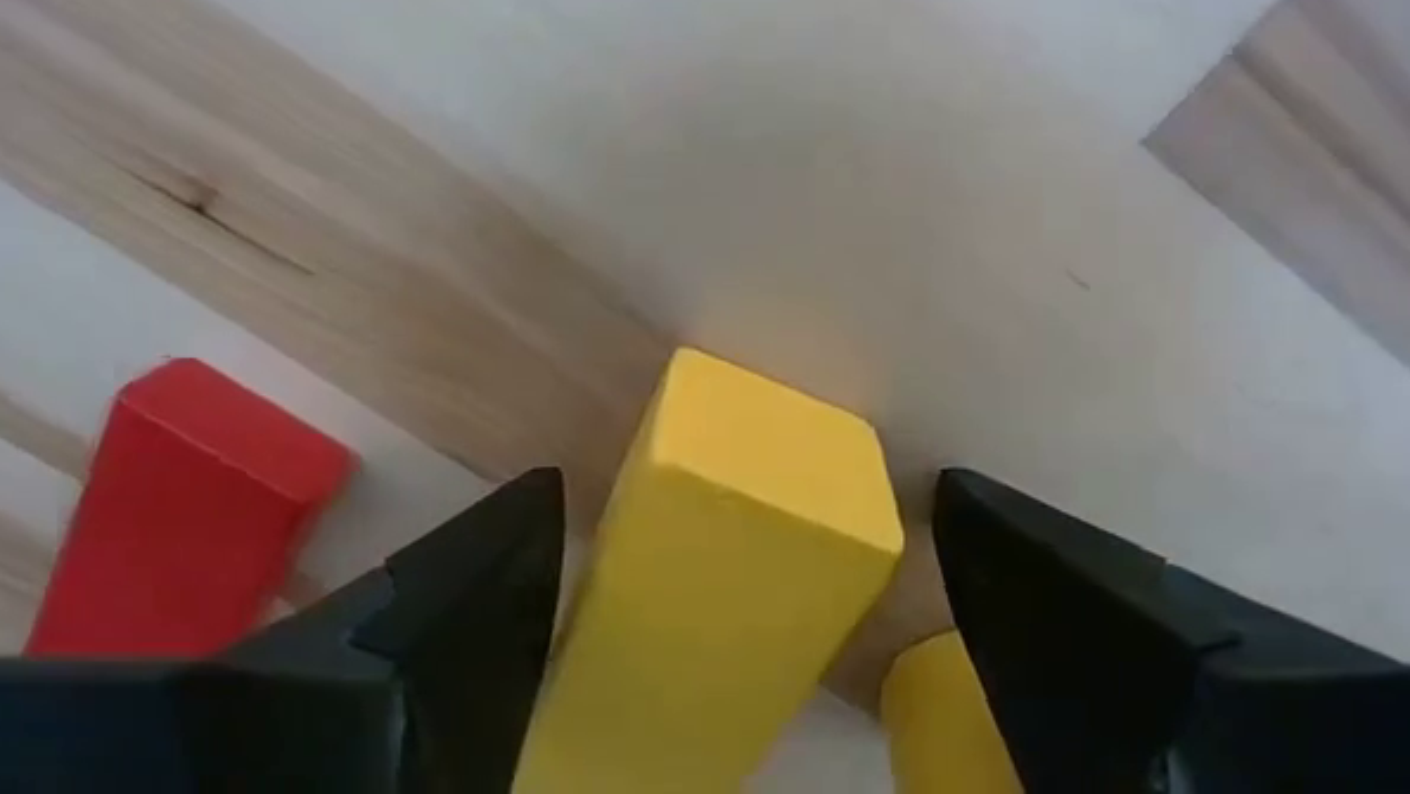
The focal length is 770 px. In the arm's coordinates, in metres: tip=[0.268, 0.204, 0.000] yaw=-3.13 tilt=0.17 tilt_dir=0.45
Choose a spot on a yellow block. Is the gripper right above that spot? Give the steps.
Yellow block: at (735, 558)
Where the gripper would land: (749, 503)
Offset right in the image ≈ 0.000 m
Offset up in the image ≈ 0.011 m (as if seen from straight overhead; perspective puts the point's pixel below the landing spot)
Image right, in the arm's axes = (cos(yaw), sin(yaw)) = (cos(-3.13), sin(-3.13)) = (-1.000, -0.012)
Image up, in the arm's axes = (-sin(yaw), cos(yaw)) = (0.012, -1.000)
Move = offset right × image right + offset up × image up = 0.000 × (-1.000, -0.012) + 0.011 × (0.012, -1.000) = (0.000, -0.011) m
Goal = tip + move = (0.268, 0.204) + (0.000, -0.011) = (0.268, 0.193) m
Distance to move = √(0.000² + (-0.011)²) = 0.011 m
Lined up (within 0.02 m)? 0.011 < 0.02, so yes
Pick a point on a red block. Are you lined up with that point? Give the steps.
Red block: at (178, 522)
Where the gripper would land: (749, 503)
Offset right in the image ≈ -0.081 m
Offset up in the image ≈ -0.003 m
Image right, in the arm's axes = (cos(yaw), sin(yaw)) = (cos(-3.13), sin(-3.13)) = (-1.000, -0.012)
Image up, in the arm's axes = (-sin(yaw), cos(yaw)) = (0.012, -1.000)
Move = offset right × image right + offset up × image up = -0.081 × (-1.000, -0.012) + (-0.003) × (0.012, -1.000) = (0.081, 0.004) m
Goal = tip + move = (0.268, 0.204) + (0.081, 0.004) = (0.349, 0.208) m
Distance to move = √(0.081² + 0.004²) = 0.081 m
Lined up (within 0.02 m)? 0.081 ≥ 0.02, so no
